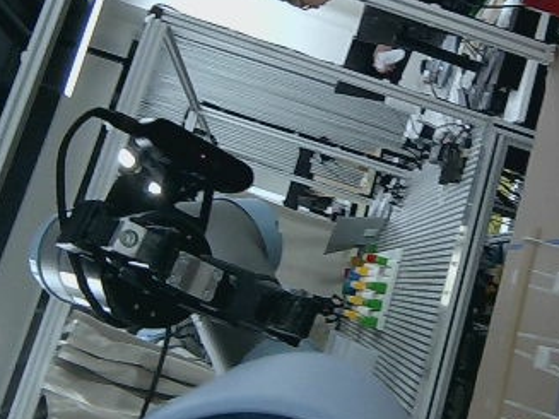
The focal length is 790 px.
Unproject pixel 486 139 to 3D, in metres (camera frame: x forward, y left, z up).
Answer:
(1.912, -0.513, 0.173)

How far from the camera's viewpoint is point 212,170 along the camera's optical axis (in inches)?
24.08

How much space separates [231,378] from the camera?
0.186 meters

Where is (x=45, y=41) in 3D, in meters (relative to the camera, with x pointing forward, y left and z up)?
(1.458, 0.417, 0.302)

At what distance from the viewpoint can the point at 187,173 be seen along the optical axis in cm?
60.9

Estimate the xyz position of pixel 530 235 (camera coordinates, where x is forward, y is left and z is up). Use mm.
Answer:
(1288, -419, -44)

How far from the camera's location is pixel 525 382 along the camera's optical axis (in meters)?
1.120

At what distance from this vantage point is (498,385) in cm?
122.5

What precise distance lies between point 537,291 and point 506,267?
0.197m

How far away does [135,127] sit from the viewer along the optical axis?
582mm

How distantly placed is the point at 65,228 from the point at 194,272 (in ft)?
0.355

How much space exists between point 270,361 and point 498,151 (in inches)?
70.28

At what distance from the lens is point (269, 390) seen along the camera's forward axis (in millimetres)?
170

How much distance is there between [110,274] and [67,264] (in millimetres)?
63

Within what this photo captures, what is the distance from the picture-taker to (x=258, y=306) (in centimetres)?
54.3

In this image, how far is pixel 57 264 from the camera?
64.6 centimetres
